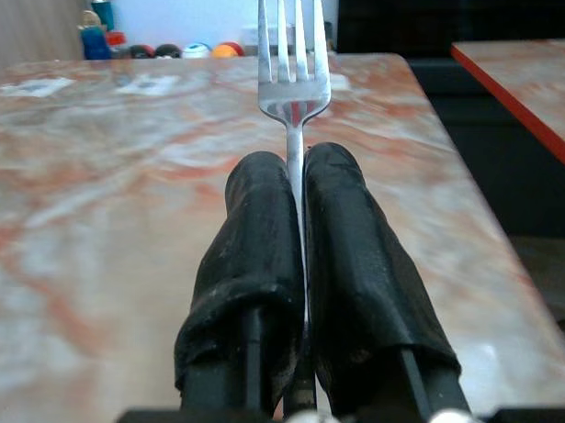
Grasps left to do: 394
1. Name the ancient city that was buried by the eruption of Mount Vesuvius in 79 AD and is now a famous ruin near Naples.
Pompeii
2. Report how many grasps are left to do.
There are 394 grasps left to do.
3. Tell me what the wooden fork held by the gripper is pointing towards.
The fork is metal rather than wooden, and its tines point away from the gripper towards the far side of the table.
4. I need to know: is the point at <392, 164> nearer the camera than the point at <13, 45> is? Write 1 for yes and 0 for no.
1
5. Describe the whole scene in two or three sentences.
A gripper with two black, rubbery fingers holds a metal fork upright over a table with a marbled orange, white and grey surface. Several small colourful objects sit along the far edge of the table, in front of a pale backdrop. To the right, past a dark gap, is another surface with a similar pattern and a red edge.
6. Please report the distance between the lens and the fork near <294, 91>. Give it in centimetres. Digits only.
11.8
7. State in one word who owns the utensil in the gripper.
Unknown
